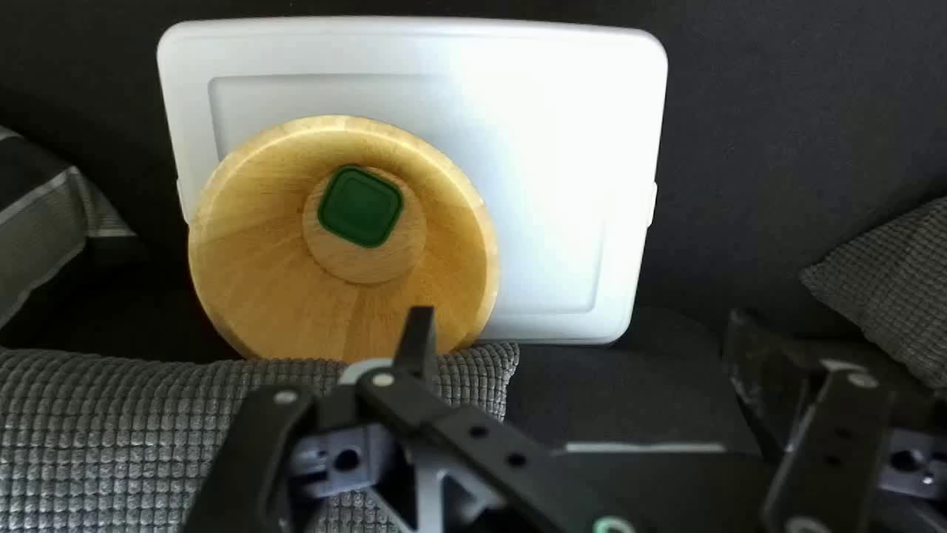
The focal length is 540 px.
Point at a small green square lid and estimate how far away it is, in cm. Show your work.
Location: (359, 206)
Opposite edges: (326, 191), (395, 223)
Span in pixels = sqrt((395 - 326)^2 + (223 - 191)^2) = 76 px
Real span ≈ 9.0 cm
Depth = focal length * real span / span in pixels = 540 * 9.0 / 76 = 63.9 cm
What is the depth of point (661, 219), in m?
0.849
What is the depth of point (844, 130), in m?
0.799
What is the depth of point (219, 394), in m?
0.449
